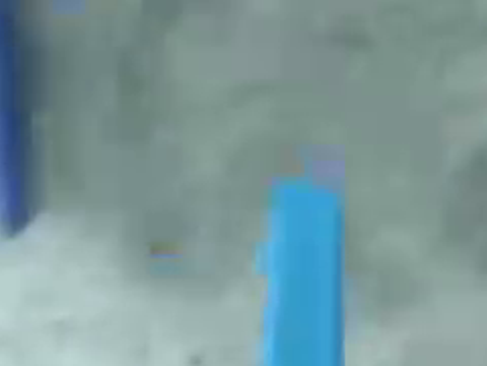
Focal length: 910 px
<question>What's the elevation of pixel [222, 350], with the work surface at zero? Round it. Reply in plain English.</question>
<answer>Measured up from the work surface, pixel [222, 350] is at 0.00 m.</answer>
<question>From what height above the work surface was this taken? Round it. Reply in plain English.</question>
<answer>The camera is 0.12 m above the work surface.</answer>
